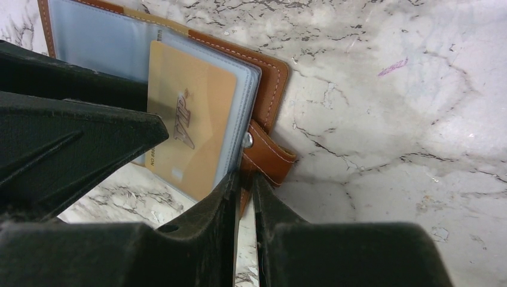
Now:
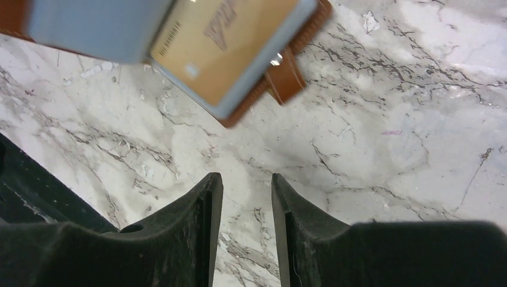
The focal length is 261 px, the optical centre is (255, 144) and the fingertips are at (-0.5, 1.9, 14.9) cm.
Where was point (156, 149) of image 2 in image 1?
[155, 191]
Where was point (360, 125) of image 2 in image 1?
[343, 76]
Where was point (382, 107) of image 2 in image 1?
[362, 38]
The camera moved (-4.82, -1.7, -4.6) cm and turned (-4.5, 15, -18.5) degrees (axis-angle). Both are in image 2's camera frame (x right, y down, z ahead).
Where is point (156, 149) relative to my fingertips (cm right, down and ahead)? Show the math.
Match in image 1: (155, 191)
Lens distortion: small
Corrected for the turn = (155, 191) rotated by (4.5, -15, 18.5) degrees = (59, 125)
Parallax in x = 59 - 156 = -97 px
Pixels from centre = 59 - 255 = -196 px
Depth = (focal length · move right - pixels from centre · move ahead) / parallax = (261 · (-4.82) - (-196) · (-4.6)) / (-97) = (-1258.02 - 901.6) / (-97) = -2159.62 / (-97) = 22.3 cm
Right of the camera = (x - centre x) · depth / focal length = (156 - 255) · 22.3 / 261 = -8.5 cm
Down from the camera = (y - centre y) · depth / focal length = (149 - 144) · 22.3 / 261 = 0.4 cm
Offset = (right, down, depth) - fingertips = (-8.5, 0.4, 22.3) - (-0.5, 1.9, 14.9) = (-8.0, -1.5, 7.4) cm
Is that point where the fingertips would close? no
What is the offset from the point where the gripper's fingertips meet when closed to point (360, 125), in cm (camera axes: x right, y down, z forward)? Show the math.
Match in image 1: (343, 76)
Lens distortion: small
Corrected for the turn = (343, 76) rotated by (4.5, -15, 18.5) degrees = (293, 79)
Parallax in x = 293 - 360 = -67 px
Pixels from centre = 293 - 255 = 38 px
Depth = (focal length · move right - pixels from centre · move ahead) / parallax = (261 · (-4.82) - 38 · (-4.6)) / (-67) = (-1258.02 - (-174.8)) / (-67) = -1083.22 / (-67) = 16.2 cm
Right of the camera = (x - centre x) · depth / focal length = (360 - 255) · 16.2 / 261 = 6.5 cm
Down from the camera = (y - centre y) · depth / focal length = (125 - 144) · 16.2 / 261 = -1.2 cm
Offset = (right, down, depth) - fingertips = (6.5, -1.2, 16.2) - (-0.5, 1.9, 14.9) = (7.0, -3.1, 1.3) cm
Is that point where the fingertips would close? no
